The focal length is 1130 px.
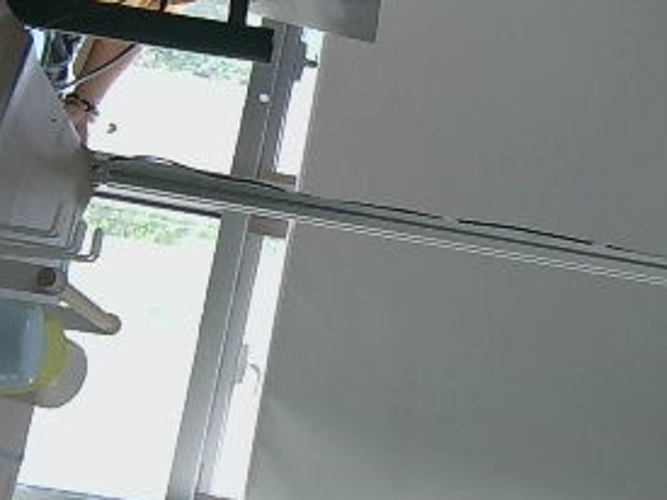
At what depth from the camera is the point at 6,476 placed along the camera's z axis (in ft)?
4.56

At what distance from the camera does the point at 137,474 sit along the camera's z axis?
2847mm

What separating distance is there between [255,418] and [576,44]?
1.25 meters

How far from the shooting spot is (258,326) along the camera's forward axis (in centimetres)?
289.2

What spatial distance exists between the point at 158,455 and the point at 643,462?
47.16 inches

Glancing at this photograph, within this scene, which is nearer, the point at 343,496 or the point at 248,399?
the point at 343,496

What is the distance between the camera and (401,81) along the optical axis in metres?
2.87

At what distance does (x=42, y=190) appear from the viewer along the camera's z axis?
1334 mm

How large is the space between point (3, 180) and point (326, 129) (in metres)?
1.70

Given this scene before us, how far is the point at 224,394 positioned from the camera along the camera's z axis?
9.394ft

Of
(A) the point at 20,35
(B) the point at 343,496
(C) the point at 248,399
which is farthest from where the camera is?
(C) the point at 248,399

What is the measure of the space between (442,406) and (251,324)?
1.817 ft

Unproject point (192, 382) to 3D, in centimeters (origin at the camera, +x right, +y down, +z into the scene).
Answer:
(-35.0, 33.2, 285.7)

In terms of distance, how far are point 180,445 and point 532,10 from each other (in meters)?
1.42

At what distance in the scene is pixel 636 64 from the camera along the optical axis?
113.13 inches

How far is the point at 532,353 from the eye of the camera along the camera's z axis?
8.807 feet

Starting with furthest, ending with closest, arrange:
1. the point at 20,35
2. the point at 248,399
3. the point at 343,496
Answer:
the point at 248,399, the point at 343,496, the point at 20,35

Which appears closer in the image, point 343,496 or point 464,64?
point 343,496

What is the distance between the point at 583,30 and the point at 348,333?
1.00 metres

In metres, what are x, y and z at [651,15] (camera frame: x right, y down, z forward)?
(0.825, -0.609, 2.898)

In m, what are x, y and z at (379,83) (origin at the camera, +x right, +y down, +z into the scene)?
(0.118, -0.420, 2.874)

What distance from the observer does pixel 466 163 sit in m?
2.83
